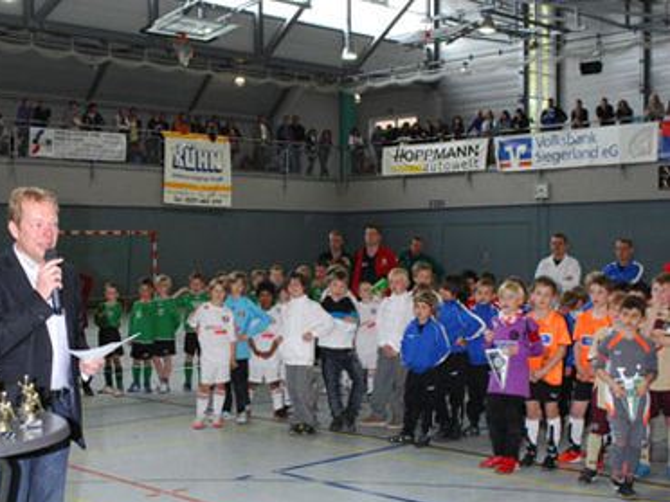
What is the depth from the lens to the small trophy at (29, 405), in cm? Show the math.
Opposite edges: (26, 375), (27, 429)
Physical size across the line of sight ≈ 21.5 cm
Size in the image = sqrt((27 - 26)^2 + (429 - 375)^2) = 54 px
Focal length ≈ 900 px
Distance = focal length * physical size / size in the image = 900 * 21.5 / 54 = 358.3 cm
